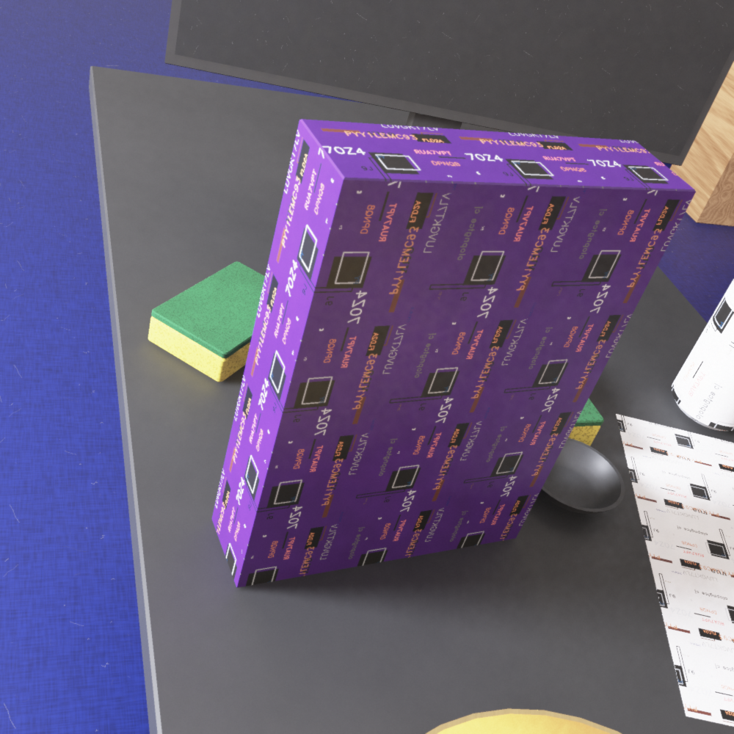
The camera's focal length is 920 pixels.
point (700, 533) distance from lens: 717 mm
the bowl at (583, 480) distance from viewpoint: 725 mm
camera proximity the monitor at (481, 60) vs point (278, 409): point (278, 409)
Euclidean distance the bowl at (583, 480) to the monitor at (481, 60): 488 mm
